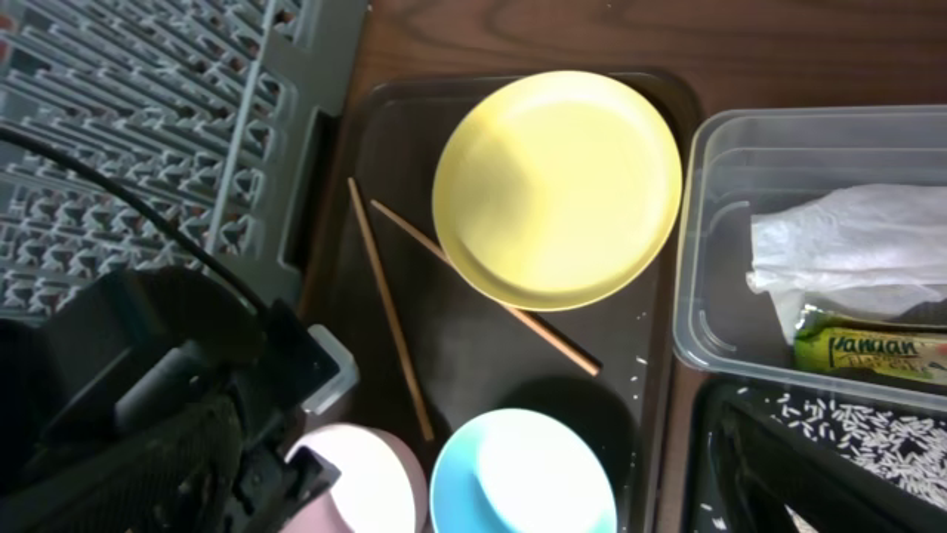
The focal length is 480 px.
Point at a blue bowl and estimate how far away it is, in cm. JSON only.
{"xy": [518, 480], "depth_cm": 34.0}
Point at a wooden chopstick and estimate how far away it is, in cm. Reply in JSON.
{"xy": [589, 364], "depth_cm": 33.9}
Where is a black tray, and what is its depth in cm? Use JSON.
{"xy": [489, 364], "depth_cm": 36.8}
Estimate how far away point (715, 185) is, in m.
0.322
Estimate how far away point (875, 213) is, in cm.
27.8
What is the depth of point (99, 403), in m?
0.171
